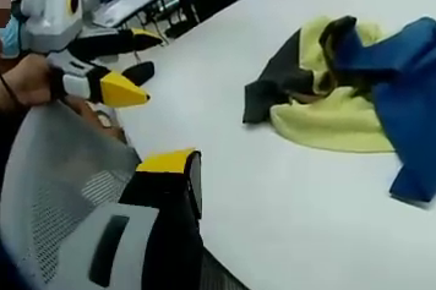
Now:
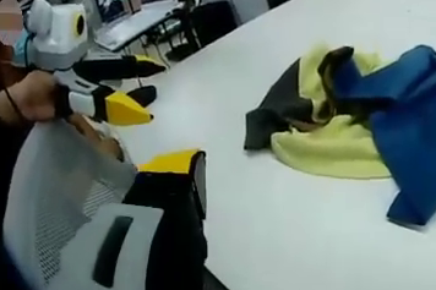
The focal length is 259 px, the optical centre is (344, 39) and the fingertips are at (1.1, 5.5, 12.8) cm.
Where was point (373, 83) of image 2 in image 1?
[375, 54]
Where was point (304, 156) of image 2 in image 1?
[304, 128]
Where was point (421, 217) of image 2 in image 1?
[426, 193]
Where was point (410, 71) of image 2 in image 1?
[414, 43]
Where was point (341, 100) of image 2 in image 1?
[342, 72]
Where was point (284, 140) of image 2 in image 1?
[284, 112]
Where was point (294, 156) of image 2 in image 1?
[294, 128]
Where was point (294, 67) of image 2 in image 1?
[294, 39]
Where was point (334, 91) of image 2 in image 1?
[336, 62]
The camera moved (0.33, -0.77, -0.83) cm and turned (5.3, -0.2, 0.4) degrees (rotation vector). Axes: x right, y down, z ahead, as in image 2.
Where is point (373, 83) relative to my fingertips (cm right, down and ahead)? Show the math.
Match in image 1: (375, 54)
Lens distortion: small
With the camera's turn undone = (375, 54) rotated by (-5.3, 0.2, -0.4) degrees = (376, 78)
Shift in y = 78 − 83 = -5 px, too small to triangulate
Estimated depth ≈ 29.4 cm
Right of the camera = (x − centre x) × depth / focal length = (373 − 344) × 29.4 / 259 = 3.3 cm
Down from the camera = (y − centre y) × depth / focal length = (83 − 39) × 29.4 / 259 = 5.0 cm
From the fingertips = (right, down, depth) − fingertips = (3.3, 5.0, 29.4) − (1.1, 5.5, 12.8) = (2.2, -0.5, 16.6) cm
Between the fingers? no
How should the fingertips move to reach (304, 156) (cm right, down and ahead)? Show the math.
Match in image 1: (304, 128)
Lens distortion: too large to triangulate
Estimated depth ≈ 25.2 cm
Right of the camera ≈ -4.3 cm
Down from the camera ≈ 12.3 cm
From the fingertips = (right, down, depth) − fingertips = (-4.3, 12.3, 25.2) − (1.1, 5.5, 12.8) = (-5.4, 6.8, 12.4) cm
Between the fingers? no
